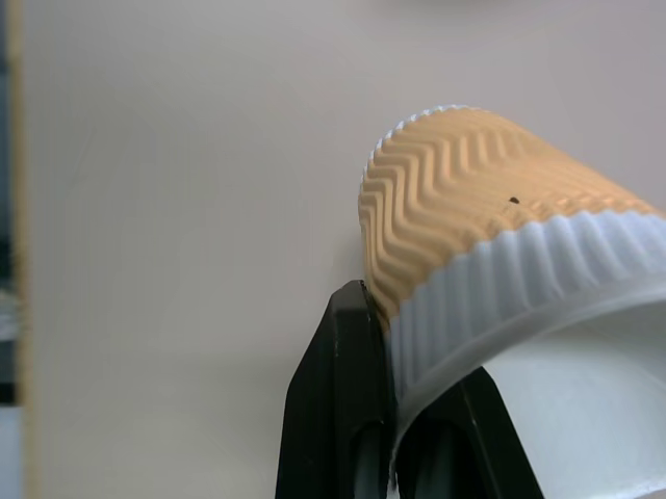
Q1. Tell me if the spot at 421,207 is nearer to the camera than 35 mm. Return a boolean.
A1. False

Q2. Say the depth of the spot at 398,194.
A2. Maybe 86 mm.

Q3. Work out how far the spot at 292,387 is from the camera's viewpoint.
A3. Depth: 65 mm.

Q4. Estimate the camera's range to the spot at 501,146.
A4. Approximately 82 mm.

